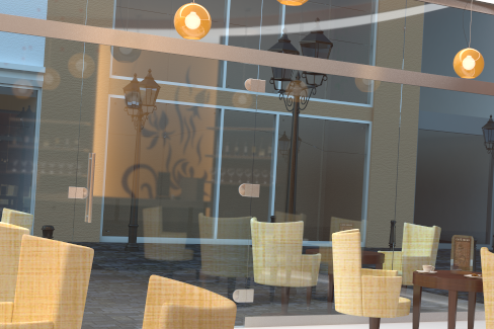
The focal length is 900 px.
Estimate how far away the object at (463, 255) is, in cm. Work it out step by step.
Edges: (463, 235), (461, 271)
Actual size ≈ 30.9 cm
Size in the image = sqrt((463 - 461)^2 + (271 - 235)^2) = 36 px
Depth = focal length * actual size / size in the image = 900 * 30.9 / 36 = 772.5 cm
